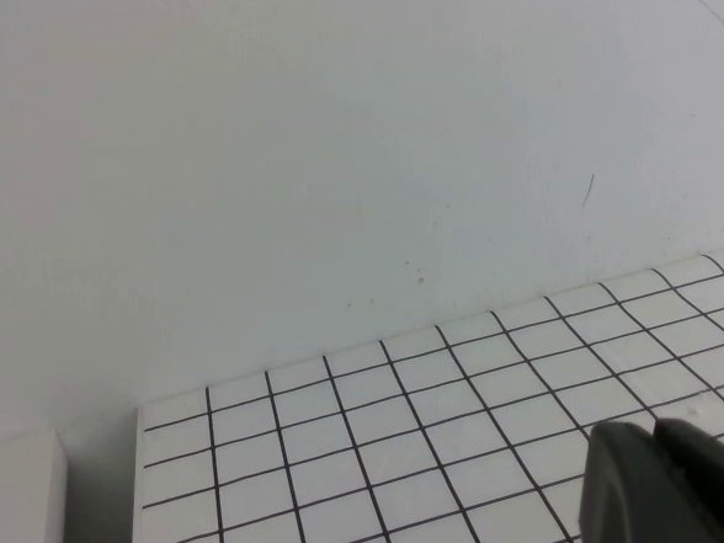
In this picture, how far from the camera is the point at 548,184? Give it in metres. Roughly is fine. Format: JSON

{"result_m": 0.63}

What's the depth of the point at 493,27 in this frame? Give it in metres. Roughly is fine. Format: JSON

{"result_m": 0.55}

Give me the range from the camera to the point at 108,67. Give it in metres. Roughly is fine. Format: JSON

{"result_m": 0.49}

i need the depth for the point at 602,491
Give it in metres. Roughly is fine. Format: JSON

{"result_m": 0.10}

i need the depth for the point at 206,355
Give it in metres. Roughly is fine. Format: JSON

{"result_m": 0.63}

